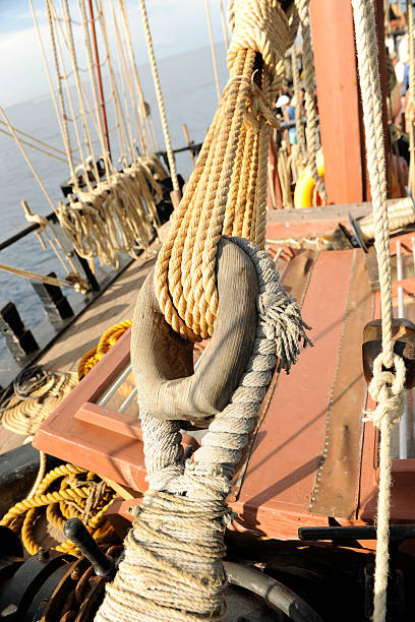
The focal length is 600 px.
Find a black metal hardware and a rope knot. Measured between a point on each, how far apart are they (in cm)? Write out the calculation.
Black metal hardware: pixel (89, 547), depth ≈ 118.6 cm
Rope knot: pixel (387, 391), depth ≈ 100.1 cm
Gap across the image ≈ 63.3 cm
Depth gap = 118.6 - 100.1 = 18.5 cm
Straight-line distance = √(gap across the image² + depth gap²) = √(63.3² + 18.5²) = 65.9 cm
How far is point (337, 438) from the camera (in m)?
1.644
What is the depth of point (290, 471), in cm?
159.1
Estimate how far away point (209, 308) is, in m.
1.015
